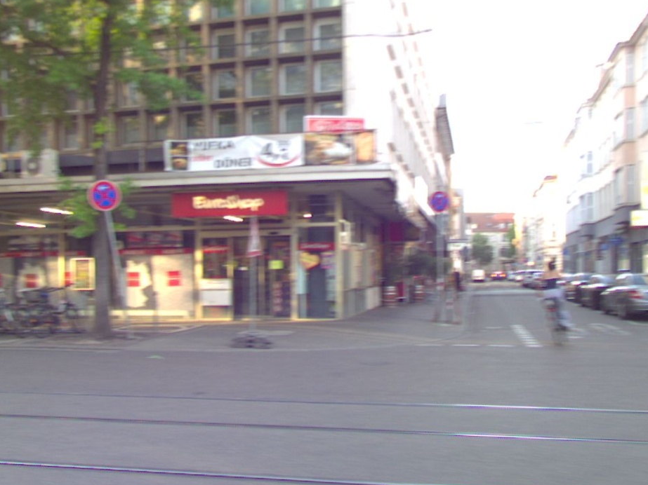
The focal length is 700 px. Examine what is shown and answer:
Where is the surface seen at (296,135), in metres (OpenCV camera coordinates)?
(-0.66, -2.47, 16.72)

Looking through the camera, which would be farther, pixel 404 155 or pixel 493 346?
pixel 404 155

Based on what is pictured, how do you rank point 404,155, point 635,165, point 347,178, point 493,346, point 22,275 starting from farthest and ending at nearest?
point 635,165, point 404,155, point 22,275, point 347,178, point 493,346

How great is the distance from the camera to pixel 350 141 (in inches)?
650

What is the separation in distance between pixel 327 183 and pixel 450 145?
45871 mm

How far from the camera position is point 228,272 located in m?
22.3

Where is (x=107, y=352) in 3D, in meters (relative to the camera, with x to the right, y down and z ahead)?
(-4.13, 2.03, 13.09)

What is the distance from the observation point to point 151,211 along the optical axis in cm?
2198

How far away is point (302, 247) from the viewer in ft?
61.0

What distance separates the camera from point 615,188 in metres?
45.1

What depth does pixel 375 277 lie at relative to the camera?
24.1 m

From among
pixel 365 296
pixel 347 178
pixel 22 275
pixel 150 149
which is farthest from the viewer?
pixel 365 296

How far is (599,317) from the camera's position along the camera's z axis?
2383cm

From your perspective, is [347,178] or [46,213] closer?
[347,178]

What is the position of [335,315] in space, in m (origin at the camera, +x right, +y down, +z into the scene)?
(0.30, 1.88, 18.36)

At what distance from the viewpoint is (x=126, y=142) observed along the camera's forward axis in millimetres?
19896

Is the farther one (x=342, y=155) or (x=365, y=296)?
(x=365, y=296)

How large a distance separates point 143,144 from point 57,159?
335 centimetres

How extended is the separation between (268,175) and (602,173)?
142 feet

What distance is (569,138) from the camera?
69.6m

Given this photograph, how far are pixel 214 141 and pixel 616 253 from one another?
125 ft

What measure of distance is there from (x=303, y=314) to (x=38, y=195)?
25.0 ft

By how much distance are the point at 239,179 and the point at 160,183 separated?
198cm
